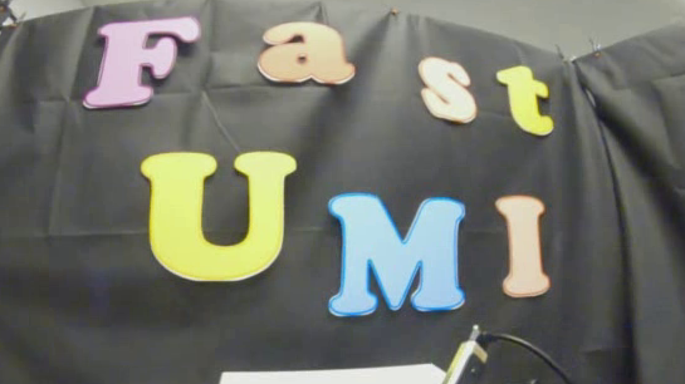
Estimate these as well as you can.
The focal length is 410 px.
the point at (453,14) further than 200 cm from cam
no
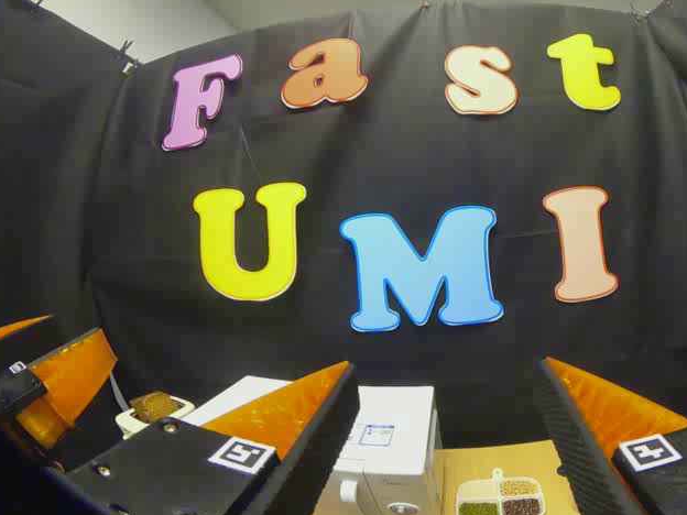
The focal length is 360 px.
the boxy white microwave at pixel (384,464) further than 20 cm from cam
yes
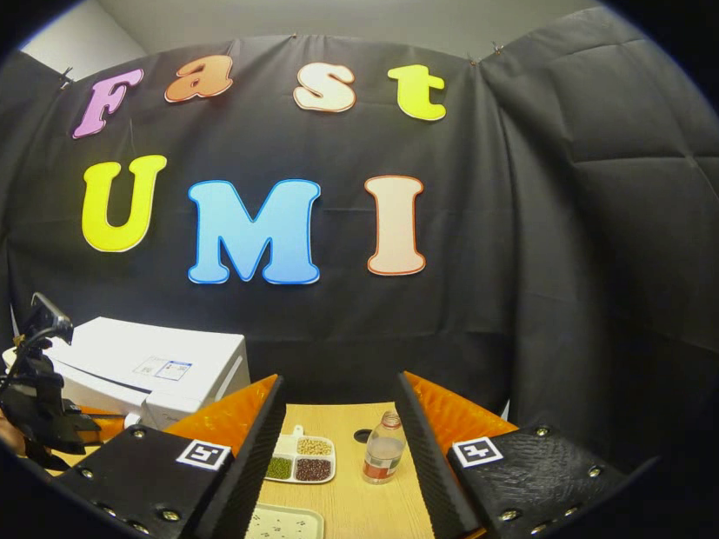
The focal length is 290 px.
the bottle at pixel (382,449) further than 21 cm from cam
yes
